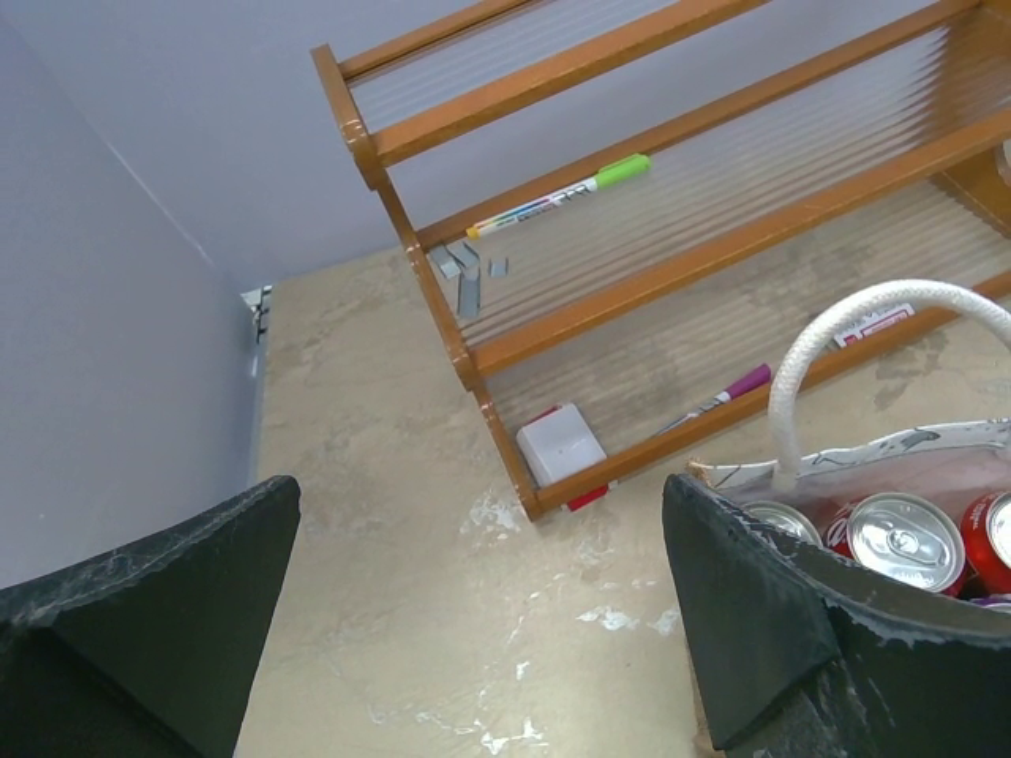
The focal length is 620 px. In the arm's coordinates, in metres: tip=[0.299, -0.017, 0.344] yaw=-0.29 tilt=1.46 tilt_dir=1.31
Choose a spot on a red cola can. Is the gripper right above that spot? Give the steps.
Red cola can: pixel (893, 532)
Spot straight below the gripper: (607, 700)
Error right in the picture ≈ 0.165 m
Error up in the picture ≈ 0.055 m
Picture right, in the arm's axes = (cos(yaw), sin(yaw)) = (cos(-0.29), sin(-0.29)) = (0.958, -0.286)
Picture up, in the arm's axes = (-sin(yaw), cos(yaw)) = (0.286, 0.958)
Move = error right × picture right + error up × picture up = 0.165 × (0.958, -0.286) + 0.055 × (0.286, 0.958) = (0.174, 0.006) m
Goal = tip + move = (0.299, -0.017) + (0.174, 0.006) = (0.473, -0.011) m
Distance to move = √(0.174² + 0.006²) = 0.174 m
Lined up (within 0.02 m)? 0.174 ≥ 0.02, so no
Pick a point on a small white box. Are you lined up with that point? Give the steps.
Small white box: pixel (559, 446)
Spot straight below the gripper: (607, 700)
Error right in the picture ≈ -0.019 m
Error up in the picture ≈ 0.183 m
Picture right, in the arm's axes = (cos(yaw), sin(yaw)) = (cos(-0.29), sin(-0.29)) = (0.958, -0.286)
Picture up, in the arm's axes = (-sin(yaw), cos(yaw)) = (0.286, 0.958)
Move = error right × picture right + error up × picture up = -0.019 × (0.958, -0.286) + 0.183 × (0.286, 0.958) = (0.034, 0.181) m
Goal = tip + move = (0.299, -0.017) + (0.034, 0.181) = (0.333, 0.164) m
Distance to move = √(0.034² + 0.181²) = 0.184 m
Lined up (within 0.02 m)? 0.184 ≥ 0.02, so no
